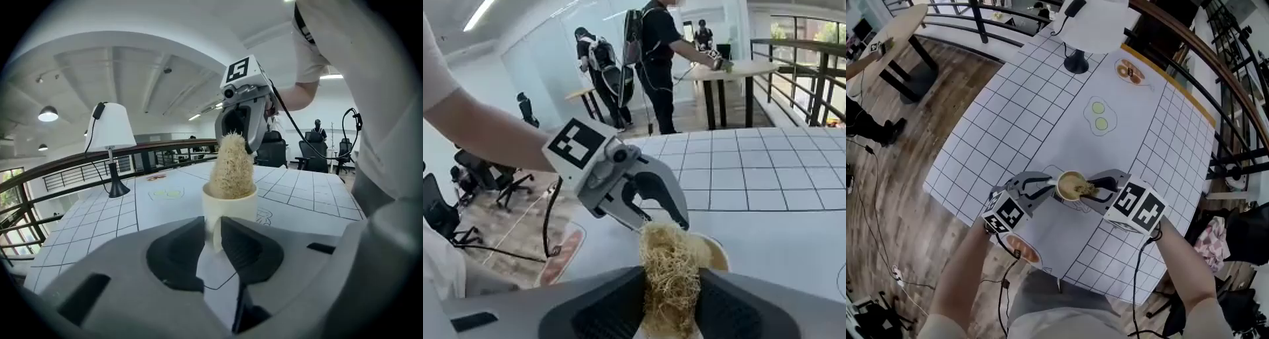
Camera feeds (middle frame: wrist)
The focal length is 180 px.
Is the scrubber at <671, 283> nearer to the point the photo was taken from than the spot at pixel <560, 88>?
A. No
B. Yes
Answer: B
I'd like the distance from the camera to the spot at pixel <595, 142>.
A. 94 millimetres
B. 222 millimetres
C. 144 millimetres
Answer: B
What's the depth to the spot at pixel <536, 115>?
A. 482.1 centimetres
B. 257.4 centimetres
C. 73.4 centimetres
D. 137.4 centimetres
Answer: A
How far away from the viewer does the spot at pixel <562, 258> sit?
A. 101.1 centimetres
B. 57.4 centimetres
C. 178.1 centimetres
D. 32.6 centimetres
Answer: D
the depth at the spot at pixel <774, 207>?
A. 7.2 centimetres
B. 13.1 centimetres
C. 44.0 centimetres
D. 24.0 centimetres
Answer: D
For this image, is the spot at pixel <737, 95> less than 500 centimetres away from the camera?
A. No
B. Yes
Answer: B
